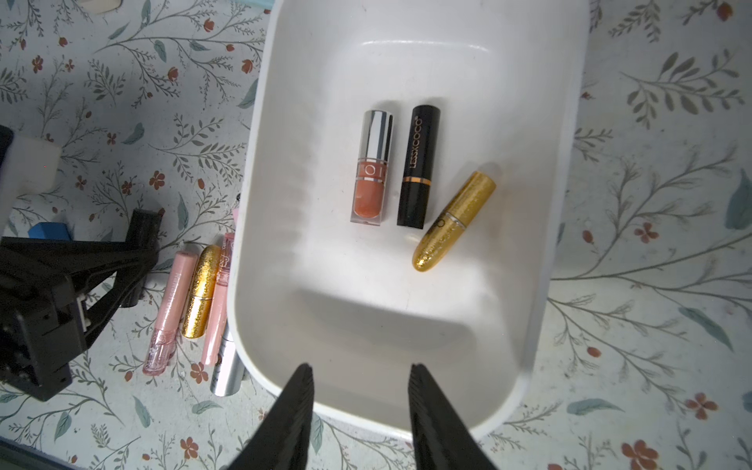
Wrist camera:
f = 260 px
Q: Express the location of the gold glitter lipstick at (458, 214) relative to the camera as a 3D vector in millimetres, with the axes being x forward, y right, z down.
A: (180, 64, -10)
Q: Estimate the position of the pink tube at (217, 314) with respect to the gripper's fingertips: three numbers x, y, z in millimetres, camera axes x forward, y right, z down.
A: (125, -123, 15)
